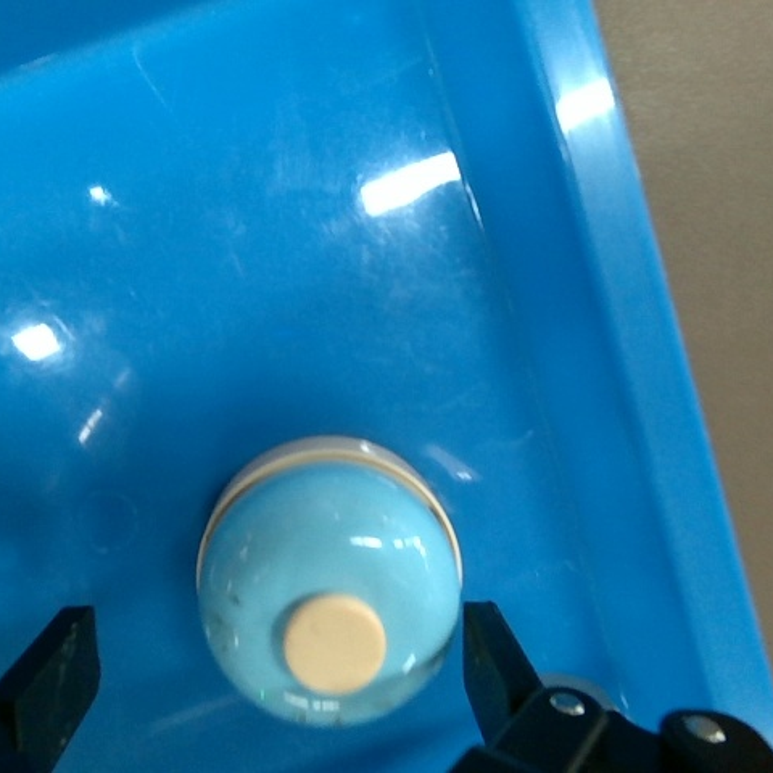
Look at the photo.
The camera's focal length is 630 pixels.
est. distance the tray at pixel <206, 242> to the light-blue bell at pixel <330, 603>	9 cm.
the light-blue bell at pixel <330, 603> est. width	6 cm.
